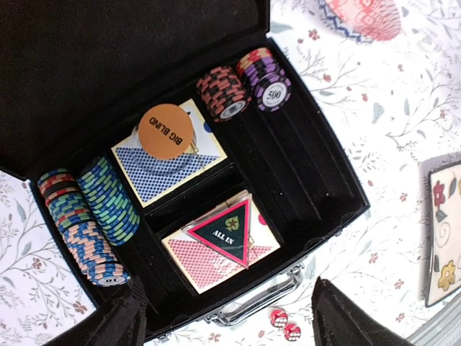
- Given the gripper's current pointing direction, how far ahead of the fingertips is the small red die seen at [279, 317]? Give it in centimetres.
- 8.4 centimetres
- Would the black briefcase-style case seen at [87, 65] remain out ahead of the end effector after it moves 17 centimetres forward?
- nope
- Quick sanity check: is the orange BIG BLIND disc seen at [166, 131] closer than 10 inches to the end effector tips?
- yep
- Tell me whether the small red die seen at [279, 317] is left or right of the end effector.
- right
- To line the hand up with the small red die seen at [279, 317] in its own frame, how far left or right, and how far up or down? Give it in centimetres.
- right: 5.7 centimetres; down: 17.0 centimetres
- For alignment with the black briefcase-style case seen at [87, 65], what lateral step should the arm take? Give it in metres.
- left: 0.109 metres
